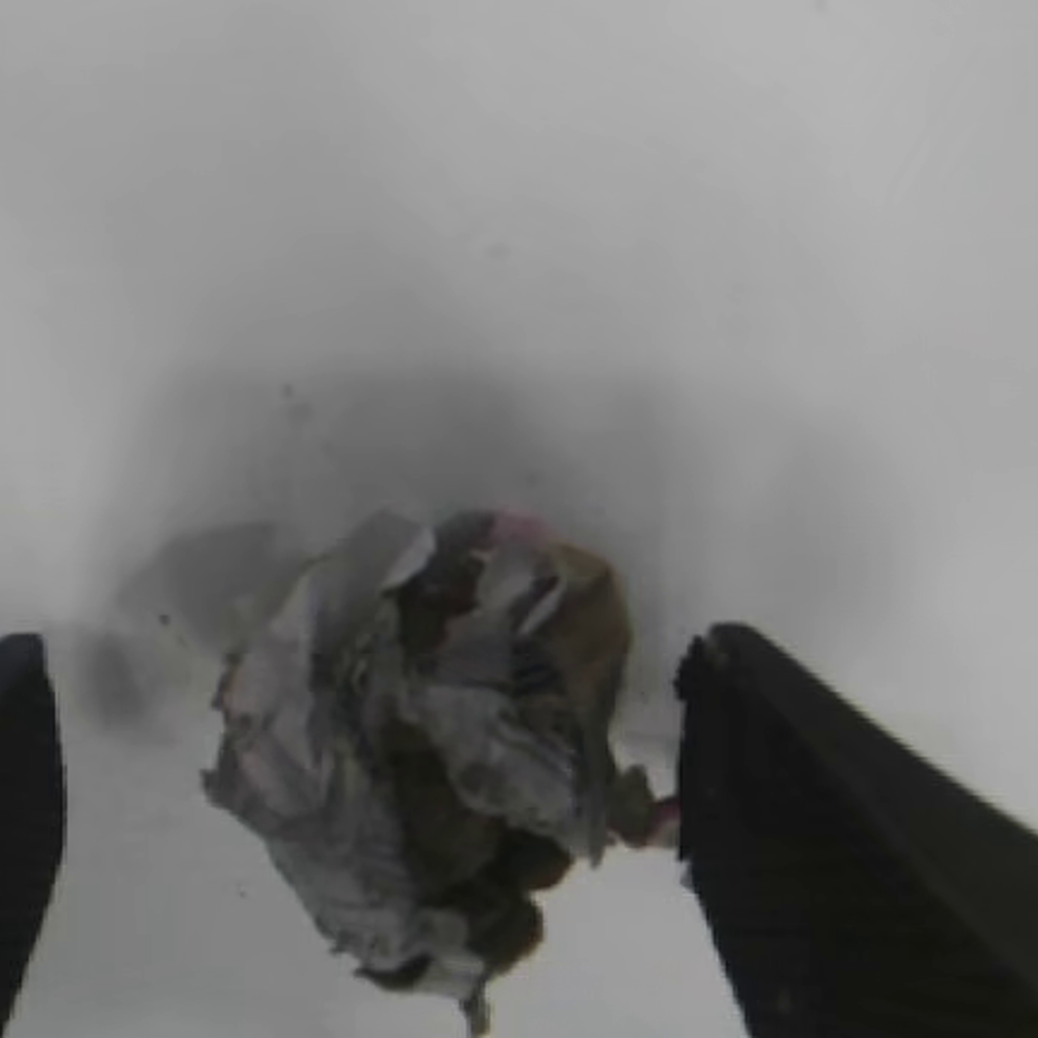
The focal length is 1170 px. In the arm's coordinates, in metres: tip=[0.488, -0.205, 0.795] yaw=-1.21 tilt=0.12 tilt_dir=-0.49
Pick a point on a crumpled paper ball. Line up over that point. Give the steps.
Crumpled paper ball: at (426, 762)
Going straight down, the gripper lands at: (367, 662)
Gap right in the picture ≈ 0.006 m
Gap up in the picture ≈ -0.008 m
Picture right, in the arm's axes = (cos(yaw), sin(yaw)) = (cos(-1.21), sin(-1.21)) = (0.353, -0.936)
Picture up, in the arm's axes = (-sin(yaw), cos(yaw)) = (0.936, 0.353)
Move = gap right × picture right + gap up × picture up = 0.006 × (0.353, -0.936) + (-0.008) × (0.936, 0.353) = (-0.005, -0.008) m
Goal = tip + move = (0.488, -0.205) + (-0.005, -0.008) = (0.483, -0.213) m
Distance to move = √((-0.005)² + (-0.008)²) = 0.009 m
Lined up before moving (within 0.02 m)? 0.009 < 0.02, so yes
